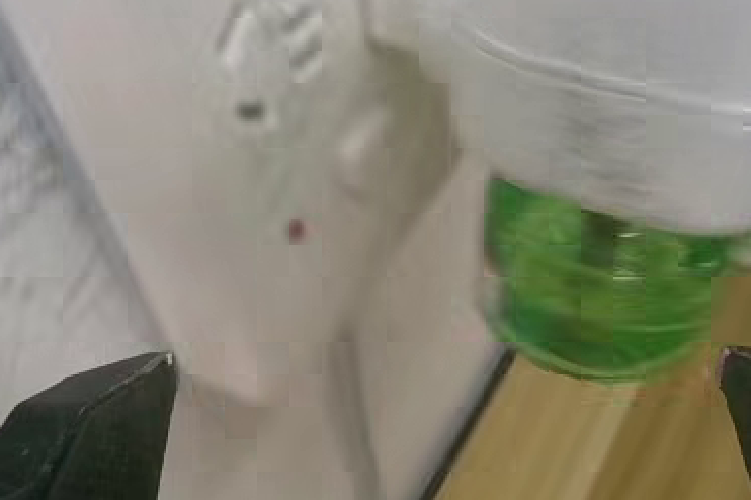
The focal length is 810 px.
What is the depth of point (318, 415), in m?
0.215
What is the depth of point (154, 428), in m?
0.092
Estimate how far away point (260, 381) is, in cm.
14.3
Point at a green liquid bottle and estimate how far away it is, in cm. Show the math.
Location: (604, 298)
Opposite edges: (486, 264), (707, 323)
Span in the image = √((707 − 486)² + (323 − 264)²) = 229 px
Real span ≈ 4.0 cm
Depth = focal length × real span ÷ span in the image = 810 × 4.0 ÷ 229 = 14.1 cm
